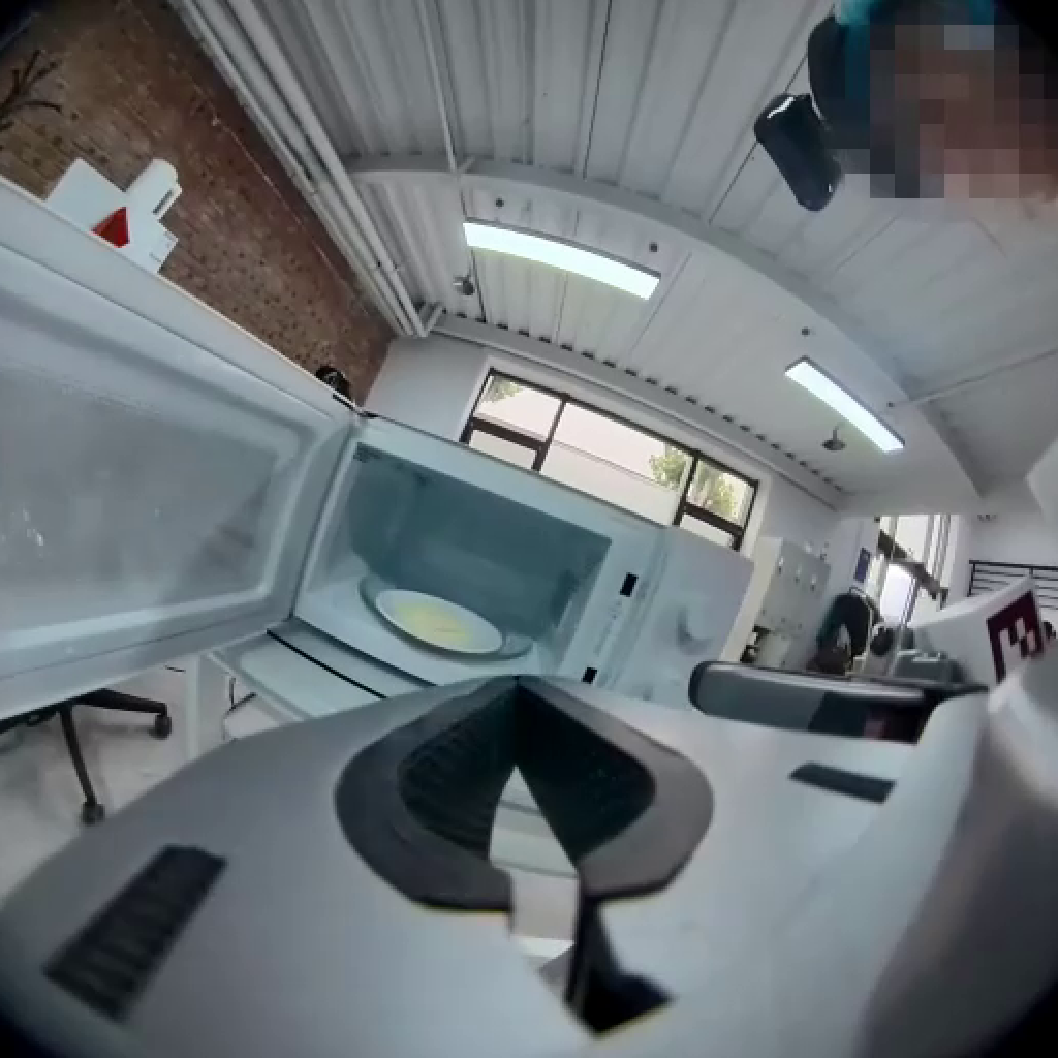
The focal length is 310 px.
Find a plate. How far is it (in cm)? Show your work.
Location: (420, 614)
Edge pixels: (376, 597), (501, 647)
Size in pixels = √((501 − 376)² + (647 − 597)²) = 135 px
True size ≈ 14.6 cm
Depth = focal length × true size ÷ size in pixels = 310 × 14.6 ÷ 135 = 33.5 cm
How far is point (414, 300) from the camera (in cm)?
256.0
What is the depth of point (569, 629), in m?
0.295
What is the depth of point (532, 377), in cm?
289.7
